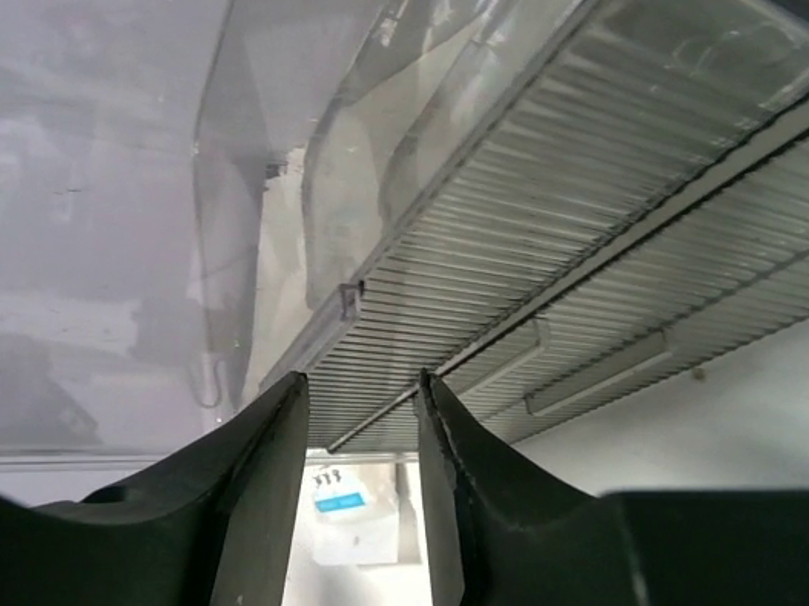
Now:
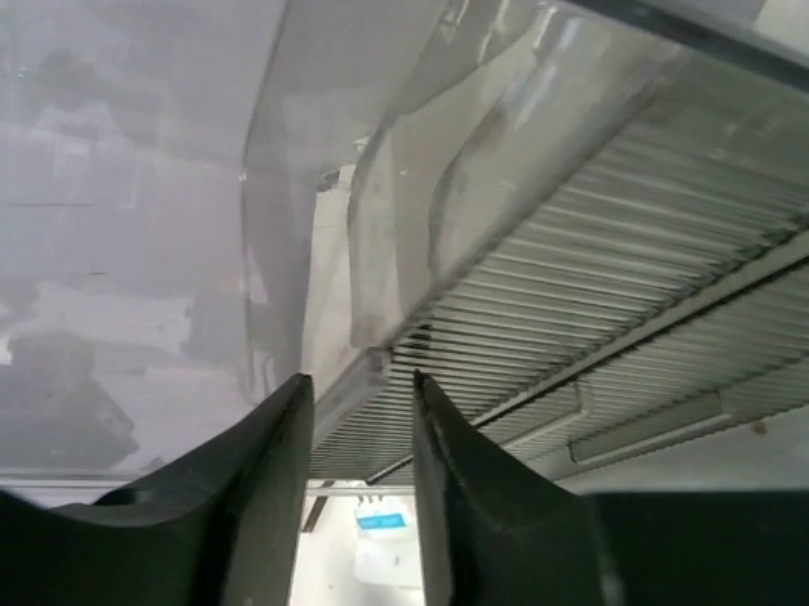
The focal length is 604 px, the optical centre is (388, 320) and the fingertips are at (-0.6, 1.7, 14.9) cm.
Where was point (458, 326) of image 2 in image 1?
[416, 267]
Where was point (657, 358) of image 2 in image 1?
[607, 291]
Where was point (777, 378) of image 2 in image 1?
[715, 313]
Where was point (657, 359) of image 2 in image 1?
[607, 292]
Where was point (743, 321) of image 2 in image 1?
[686, 245]
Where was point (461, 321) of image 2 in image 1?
[419, 262]
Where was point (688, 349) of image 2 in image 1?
[635, 279]
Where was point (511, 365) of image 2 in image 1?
[467, 312]
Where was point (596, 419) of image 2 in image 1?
[551, 365]
